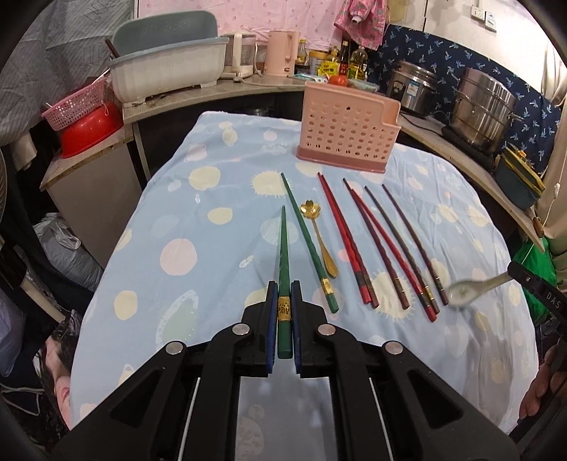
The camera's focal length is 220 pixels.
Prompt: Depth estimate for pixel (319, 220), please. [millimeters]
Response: about 296 millimeters

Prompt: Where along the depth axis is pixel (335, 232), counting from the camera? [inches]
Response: about 11.1 inches

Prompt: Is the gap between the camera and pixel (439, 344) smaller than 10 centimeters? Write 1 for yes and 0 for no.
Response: 0

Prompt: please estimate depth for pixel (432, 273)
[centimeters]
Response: about 24.6 centimeters

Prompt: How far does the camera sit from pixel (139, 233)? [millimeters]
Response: about 243 millimeters

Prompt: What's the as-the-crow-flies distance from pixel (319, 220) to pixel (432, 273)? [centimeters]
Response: about 17.9 centimeters

